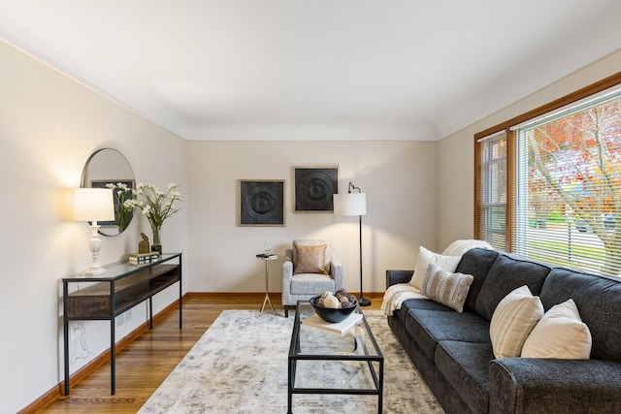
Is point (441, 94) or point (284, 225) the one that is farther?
point (284, 225)

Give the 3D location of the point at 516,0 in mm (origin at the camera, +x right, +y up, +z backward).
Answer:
(1214, 1217, -1811)

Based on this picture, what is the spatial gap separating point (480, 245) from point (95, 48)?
152 inches

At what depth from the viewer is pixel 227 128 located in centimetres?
469

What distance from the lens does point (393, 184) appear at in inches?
187

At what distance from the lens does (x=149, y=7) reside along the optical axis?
186 cm

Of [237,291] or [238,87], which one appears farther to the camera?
[237,291]

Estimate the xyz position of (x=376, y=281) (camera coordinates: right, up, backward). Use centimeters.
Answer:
(102, -115, -472)

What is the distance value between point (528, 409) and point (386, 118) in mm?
3683

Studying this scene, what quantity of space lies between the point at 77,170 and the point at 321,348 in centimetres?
235

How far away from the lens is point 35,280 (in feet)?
6.91

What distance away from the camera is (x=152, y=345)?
3074 mm

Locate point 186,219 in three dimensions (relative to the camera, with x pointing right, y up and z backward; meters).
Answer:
(-1.88, -0.19, -4.66)

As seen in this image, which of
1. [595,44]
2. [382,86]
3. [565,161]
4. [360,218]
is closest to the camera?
[595,44]

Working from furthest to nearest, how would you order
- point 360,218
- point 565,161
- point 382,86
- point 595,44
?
1. point 360,218
2. point 382,86
3. point 565,161
4. point 595,44

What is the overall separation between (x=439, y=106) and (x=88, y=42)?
141 inches

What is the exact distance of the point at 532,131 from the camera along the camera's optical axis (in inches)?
113

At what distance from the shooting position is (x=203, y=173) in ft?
15.5

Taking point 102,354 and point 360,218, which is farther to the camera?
point 360,218

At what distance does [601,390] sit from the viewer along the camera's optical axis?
127cm

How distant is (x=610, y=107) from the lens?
2105mm

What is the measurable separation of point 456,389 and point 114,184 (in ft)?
10.4

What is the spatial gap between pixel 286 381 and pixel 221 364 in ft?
2.13
